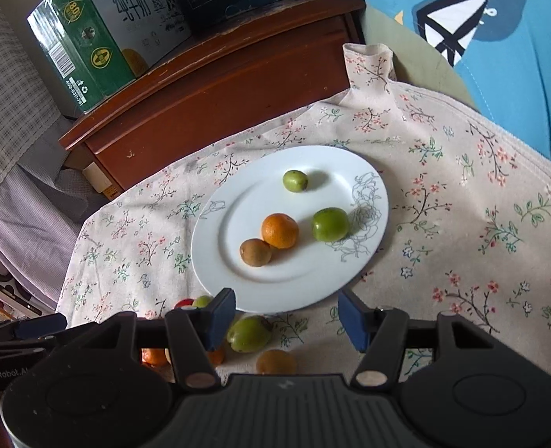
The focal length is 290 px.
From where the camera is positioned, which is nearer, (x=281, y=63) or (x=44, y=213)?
(x=281, y=63)

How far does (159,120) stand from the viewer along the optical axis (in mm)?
384

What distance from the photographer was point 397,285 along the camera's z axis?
0.665 feet

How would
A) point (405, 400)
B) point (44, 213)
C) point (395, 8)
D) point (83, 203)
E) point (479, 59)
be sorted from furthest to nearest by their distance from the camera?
point (83, 203) > point (44, 213) > point (395, 8) > point (479, 59) > point (405, 400)

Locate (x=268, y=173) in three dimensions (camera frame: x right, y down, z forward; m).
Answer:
(-0.009, -0.060, 0.341)

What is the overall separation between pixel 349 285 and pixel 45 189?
649mm

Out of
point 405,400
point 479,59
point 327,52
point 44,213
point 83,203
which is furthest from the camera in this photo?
point 83,203

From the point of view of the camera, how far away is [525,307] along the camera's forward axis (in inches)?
5.75

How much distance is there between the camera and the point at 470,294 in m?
0.17

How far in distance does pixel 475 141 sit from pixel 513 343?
15.6 centimetres

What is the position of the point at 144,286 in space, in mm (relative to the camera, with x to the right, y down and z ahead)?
(-153, 72, 311)

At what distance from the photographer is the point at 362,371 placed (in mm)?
59

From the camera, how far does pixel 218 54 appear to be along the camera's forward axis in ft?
1.03

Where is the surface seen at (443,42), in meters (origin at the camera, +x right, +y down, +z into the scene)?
(0.129, -0.142, 0.165)

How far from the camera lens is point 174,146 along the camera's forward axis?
0.42 metres

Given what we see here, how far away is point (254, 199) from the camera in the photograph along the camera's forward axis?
0.33m

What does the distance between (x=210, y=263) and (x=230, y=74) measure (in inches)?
9.85

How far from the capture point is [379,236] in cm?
22.5

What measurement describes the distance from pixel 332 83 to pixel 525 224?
12.52 inches

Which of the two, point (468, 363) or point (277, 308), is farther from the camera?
point (277, 308)

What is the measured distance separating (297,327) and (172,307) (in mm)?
138

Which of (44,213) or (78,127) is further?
(44,213)

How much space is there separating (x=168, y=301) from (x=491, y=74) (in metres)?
0.34
